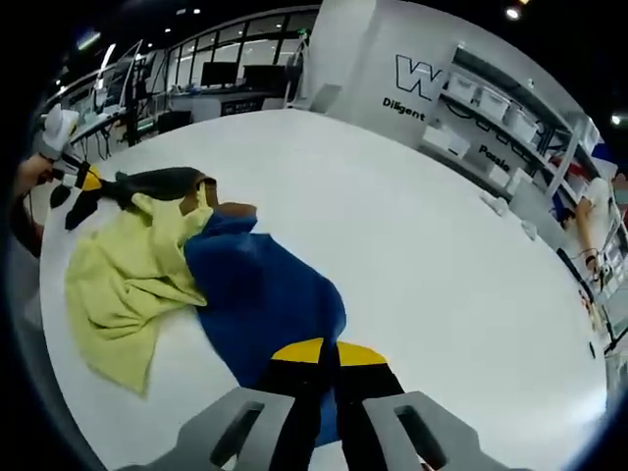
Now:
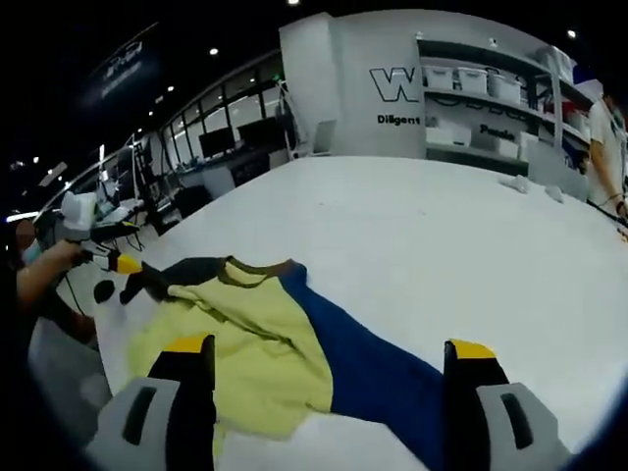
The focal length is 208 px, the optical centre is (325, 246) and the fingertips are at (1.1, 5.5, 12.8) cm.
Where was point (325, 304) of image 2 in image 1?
[278, 250]
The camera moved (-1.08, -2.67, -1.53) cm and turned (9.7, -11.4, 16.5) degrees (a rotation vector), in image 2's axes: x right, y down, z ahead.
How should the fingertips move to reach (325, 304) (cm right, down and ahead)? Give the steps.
In image 1: (278, 250)
Lens distortion: too large to triangulate
Estimated depth ≈ 23.6 cm
Right of the camera ≈ 0.0 cm
Down from the camera ≈ 6.8 cm
From the fingertips = (right, down, depth) - fingertips = (0.0, 6.8, 23.6) - (1.1, 5.5, 12.8) = (-1.1, 1.3, 10.8) cm
Between the fingers? no
